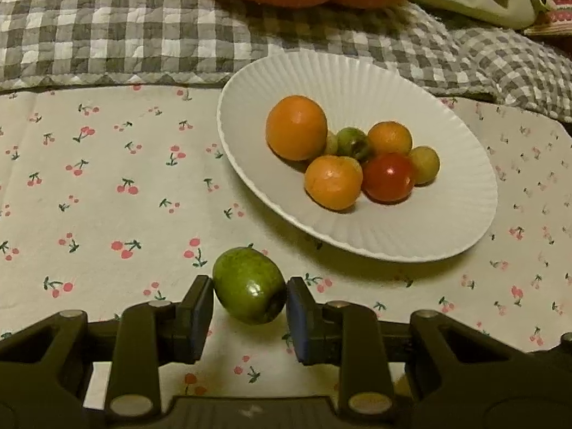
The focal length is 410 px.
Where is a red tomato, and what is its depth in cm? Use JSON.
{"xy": [387, 177], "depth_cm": 26.0}
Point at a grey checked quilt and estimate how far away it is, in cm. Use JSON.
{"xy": [37, 3], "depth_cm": 29.5}
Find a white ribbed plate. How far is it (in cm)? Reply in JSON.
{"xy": [446, 173], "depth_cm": 28.6}
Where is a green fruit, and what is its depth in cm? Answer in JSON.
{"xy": [249, 285], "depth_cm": 14.2}
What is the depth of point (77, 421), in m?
0.053
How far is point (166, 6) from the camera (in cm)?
32.6
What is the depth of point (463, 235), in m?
0.226
